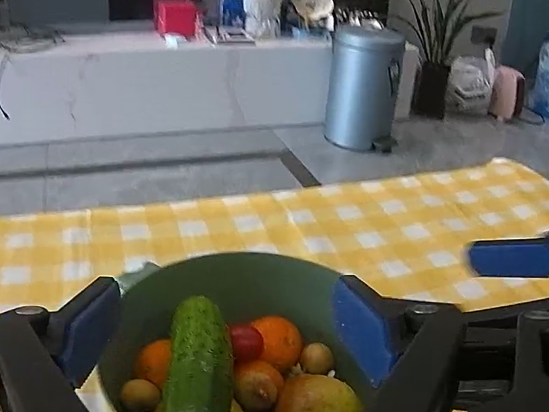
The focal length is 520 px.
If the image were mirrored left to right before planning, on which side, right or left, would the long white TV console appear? Right
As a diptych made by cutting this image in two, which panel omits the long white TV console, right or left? Right
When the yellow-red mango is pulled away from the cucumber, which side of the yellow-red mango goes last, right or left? Left
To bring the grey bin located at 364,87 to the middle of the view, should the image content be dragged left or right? Left
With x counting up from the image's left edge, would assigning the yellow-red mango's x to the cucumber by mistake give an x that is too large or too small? Too large
